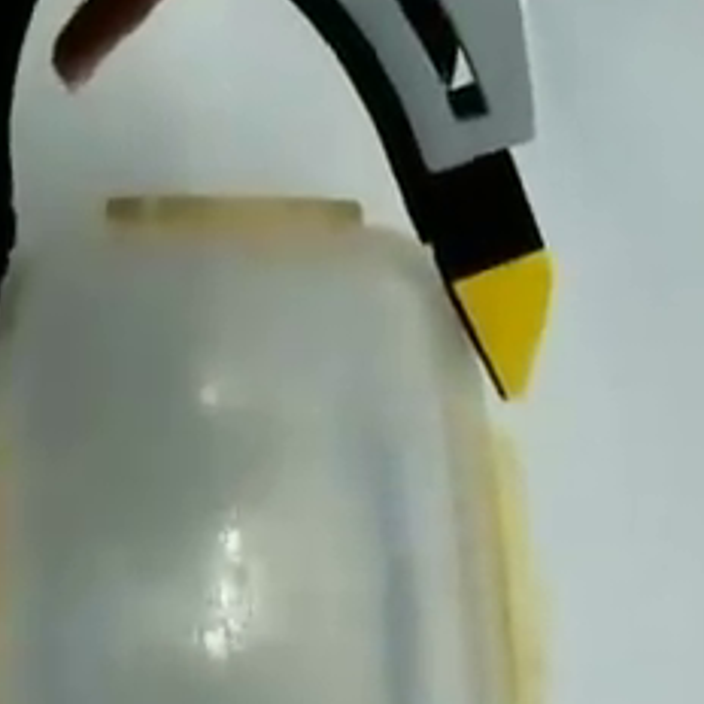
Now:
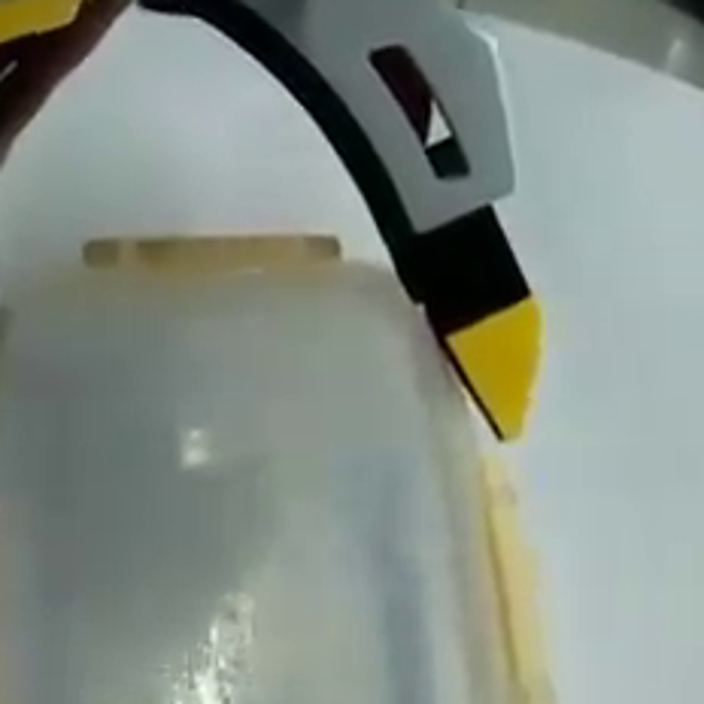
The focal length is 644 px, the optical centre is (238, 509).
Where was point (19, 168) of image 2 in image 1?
hidden
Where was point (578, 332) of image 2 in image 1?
[585, 113]
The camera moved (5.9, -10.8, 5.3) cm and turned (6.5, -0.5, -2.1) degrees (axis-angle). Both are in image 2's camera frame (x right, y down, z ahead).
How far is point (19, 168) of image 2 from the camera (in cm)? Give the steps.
Match in image 1: hidden, so can't triangulate
Estimated depth ≈ 25.5 cm
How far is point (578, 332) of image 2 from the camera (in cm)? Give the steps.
Match in image 1: (585, 113)
Lens distortion: too large to triangulate
Estimated depth ≈ 23.9 cm
